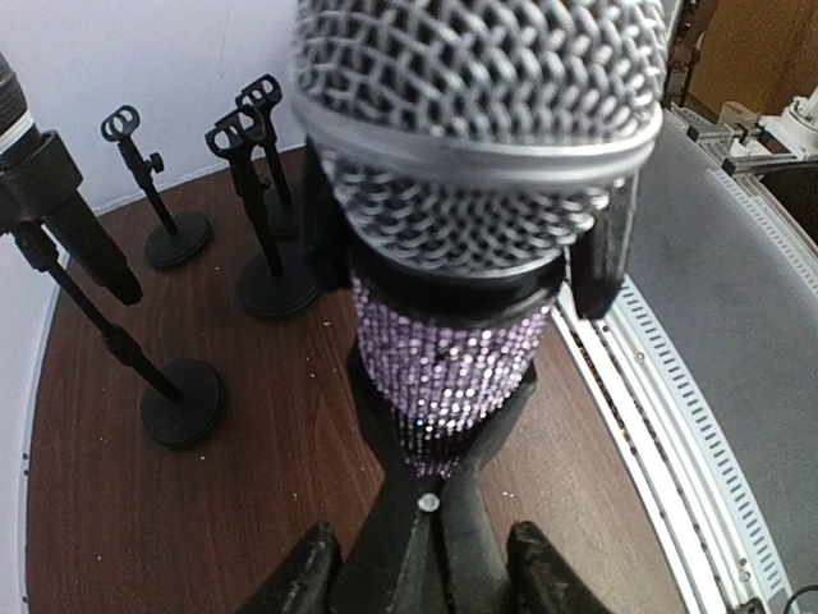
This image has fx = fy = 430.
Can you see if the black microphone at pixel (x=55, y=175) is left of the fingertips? yes
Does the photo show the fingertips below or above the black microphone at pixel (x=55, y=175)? below
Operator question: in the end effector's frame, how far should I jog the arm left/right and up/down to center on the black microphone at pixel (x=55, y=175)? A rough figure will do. left 0.23 m, then up 0.09 m
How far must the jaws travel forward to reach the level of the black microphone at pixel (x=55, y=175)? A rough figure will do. 0.14 m
